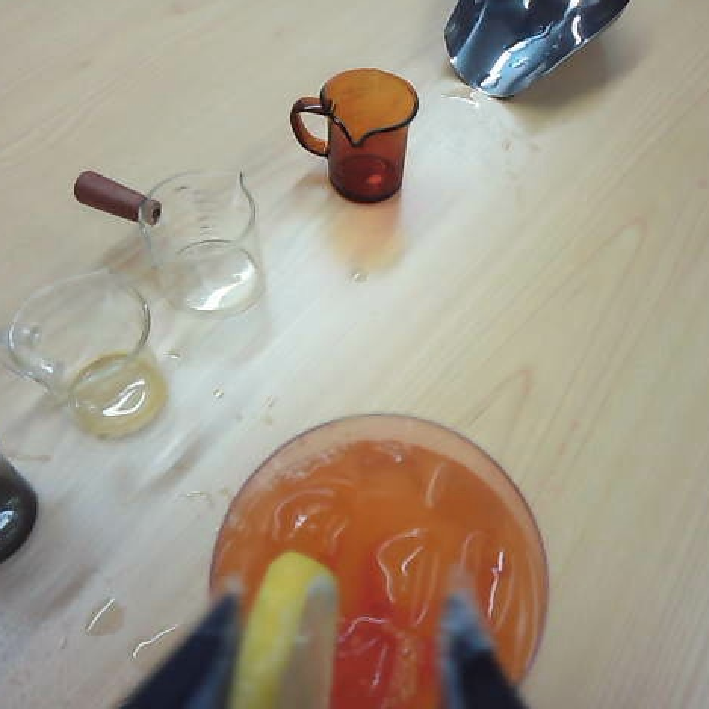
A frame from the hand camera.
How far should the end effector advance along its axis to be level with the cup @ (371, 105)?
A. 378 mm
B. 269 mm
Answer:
A.
